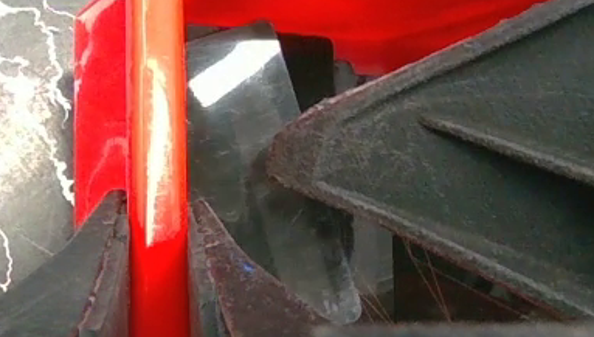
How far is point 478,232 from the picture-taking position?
0.139 meters

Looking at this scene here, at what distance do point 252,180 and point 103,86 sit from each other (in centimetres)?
4.6

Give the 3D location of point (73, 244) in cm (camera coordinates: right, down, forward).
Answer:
(-3.7, 1.3, 10.8)

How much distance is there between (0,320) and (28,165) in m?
0.142

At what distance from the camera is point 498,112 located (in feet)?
0.439

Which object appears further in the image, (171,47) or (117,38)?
(117,38)

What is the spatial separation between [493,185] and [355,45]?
79 mm

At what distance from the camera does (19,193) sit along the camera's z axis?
20.5 centimetres

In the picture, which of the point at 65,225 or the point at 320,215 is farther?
the point at 65,225

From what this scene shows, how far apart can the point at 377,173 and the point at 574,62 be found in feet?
0.136

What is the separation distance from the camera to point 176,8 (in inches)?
4.66

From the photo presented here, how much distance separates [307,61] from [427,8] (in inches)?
1.35

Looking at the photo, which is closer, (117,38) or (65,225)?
(117,38)

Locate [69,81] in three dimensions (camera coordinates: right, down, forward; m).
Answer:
(-0.076, -0.029, 0.215)

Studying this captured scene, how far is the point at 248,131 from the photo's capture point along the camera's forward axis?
176 mm

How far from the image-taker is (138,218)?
0.116 meters

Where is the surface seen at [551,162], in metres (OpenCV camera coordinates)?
(0.044, -0.001, 0.128)

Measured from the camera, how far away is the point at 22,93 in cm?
20.8

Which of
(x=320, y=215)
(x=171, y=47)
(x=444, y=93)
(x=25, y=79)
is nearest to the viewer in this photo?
(x=171, y=47)

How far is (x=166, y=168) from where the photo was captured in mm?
117

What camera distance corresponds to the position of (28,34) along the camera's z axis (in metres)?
0.211

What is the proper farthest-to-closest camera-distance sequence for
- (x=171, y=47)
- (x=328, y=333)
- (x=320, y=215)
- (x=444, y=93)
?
(x=320, y=215) → (x=444, y=93) → (x=171, y=47) → (x=328, y=333)
